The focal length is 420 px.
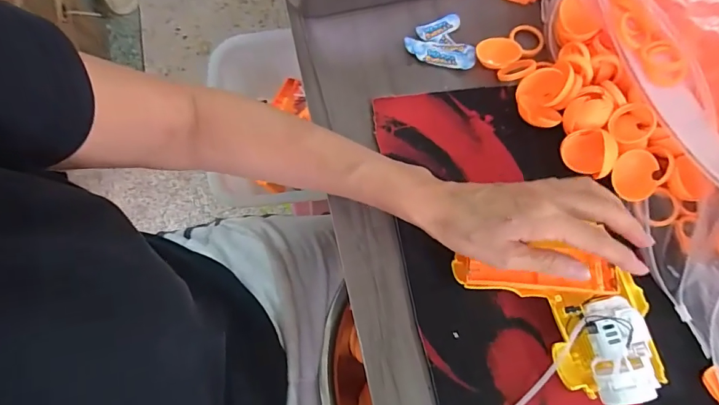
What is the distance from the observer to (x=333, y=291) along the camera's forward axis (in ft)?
1.651

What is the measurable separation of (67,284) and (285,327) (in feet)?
0.842

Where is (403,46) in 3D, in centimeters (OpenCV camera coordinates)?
(4.4, -15.8, 42.4)

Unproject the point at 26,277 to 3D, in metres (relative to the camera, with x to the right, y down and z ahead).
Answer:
(-0.146, 0.033, 0.185)

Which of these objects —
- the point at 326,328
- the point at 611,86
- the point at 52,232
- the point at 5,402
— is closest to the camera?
the point at 5,402

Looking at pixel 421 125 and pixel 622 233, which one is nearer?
pixel 622 233

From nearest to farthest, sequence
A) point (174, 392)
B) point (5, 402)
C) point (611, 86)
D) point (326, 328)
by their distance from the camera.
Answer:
point (5, 402) < point (174, 392) < point (611, 86) < point (326, 328)

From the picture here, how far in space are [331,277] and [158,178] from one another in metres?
0.814

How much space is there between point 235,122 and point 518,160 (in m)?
0.254

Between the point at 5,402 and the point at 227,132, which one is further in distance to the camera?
the point at 227,132

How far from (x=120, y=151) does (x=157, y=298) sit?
100 millimetres

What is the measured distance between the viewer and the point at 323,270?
19.70 inches

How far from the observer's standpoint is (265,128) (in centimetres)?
31.7

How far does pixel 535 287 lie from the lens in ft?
1.045

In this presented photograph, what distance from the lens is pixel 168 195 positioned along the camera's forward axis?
112.2 centimetres

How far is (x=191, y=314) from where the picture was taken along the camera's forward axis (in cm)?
27.9

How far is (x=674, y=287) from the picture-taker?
340 mm

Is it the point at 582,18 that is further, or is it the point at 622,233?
the point at 582,18

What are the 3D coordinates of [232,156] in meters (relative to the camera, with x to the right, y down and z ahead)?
(-0.097, -0.035, 0.320)

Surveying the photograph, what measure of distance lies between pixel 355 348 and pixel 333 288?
99 mm

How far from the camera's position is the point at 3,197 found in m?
0.184

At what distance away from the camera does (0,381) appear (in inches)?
6.32

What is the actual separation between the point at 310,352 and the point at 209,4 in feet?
3.985
